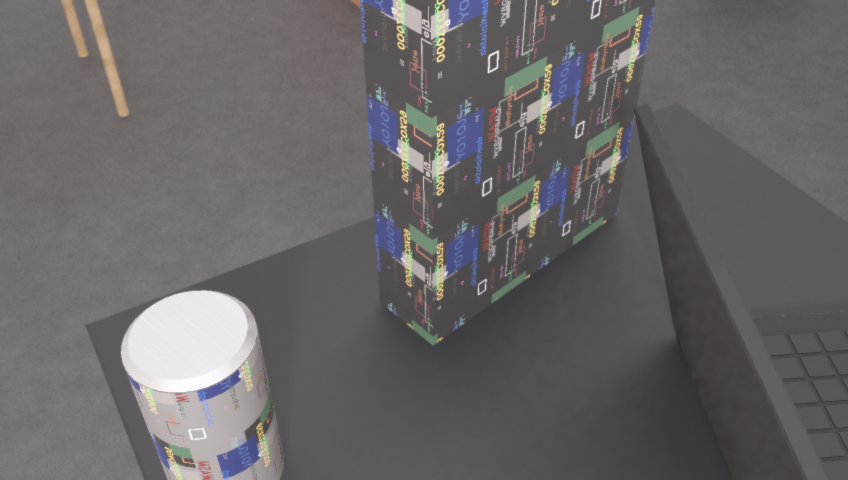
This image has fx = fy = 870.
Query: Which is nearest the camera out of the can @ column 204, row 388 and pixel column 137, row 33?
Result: the can @ column 204, row 388
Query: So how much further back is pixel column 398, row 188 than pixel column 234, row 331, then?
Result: 0.087 metres
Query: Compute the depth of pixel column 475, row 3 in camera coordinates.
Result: 0.431 metres
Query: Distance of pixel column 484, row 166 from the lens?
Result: 0.511 metres
